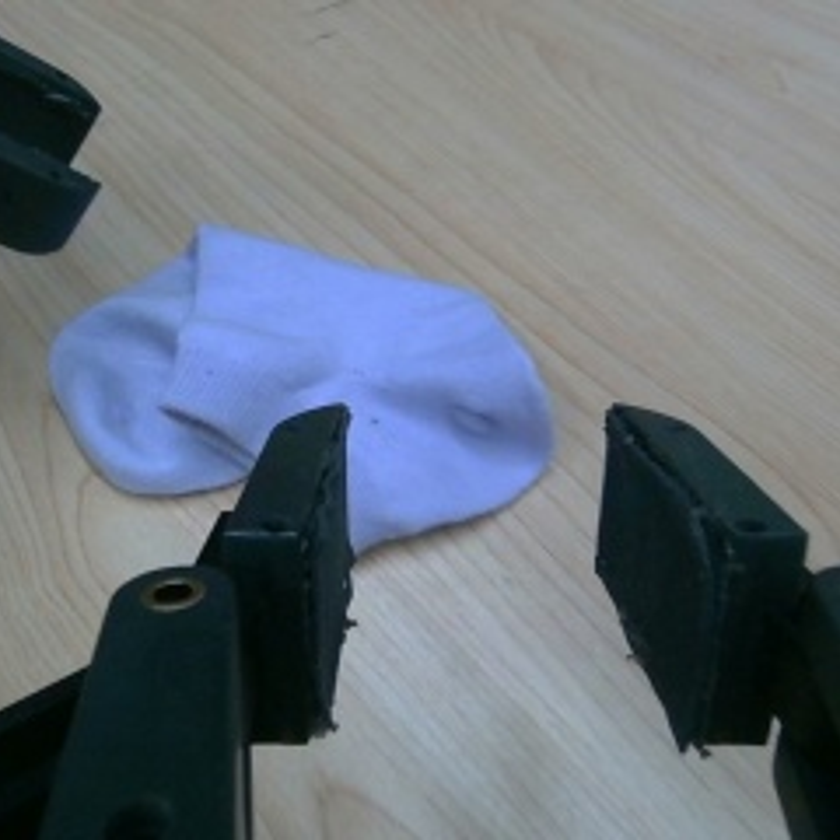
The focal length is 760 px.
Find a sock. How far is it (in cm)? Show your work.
Position in the image: (372, 376)
Opposite edges: (60, 330), (547, 457)
Apparent span = √((547 - 60)² + (457 - 330)²) = 503 px
Real span ≈ 14.2 cm
Distance from the camera = focal length × real span / apparent span = 760 × 14.2 / 503 = 21.5 cm
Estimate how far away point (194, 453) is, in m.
0.19
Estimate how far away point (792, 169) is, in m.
0.26
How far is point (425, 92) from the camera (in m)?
0.29
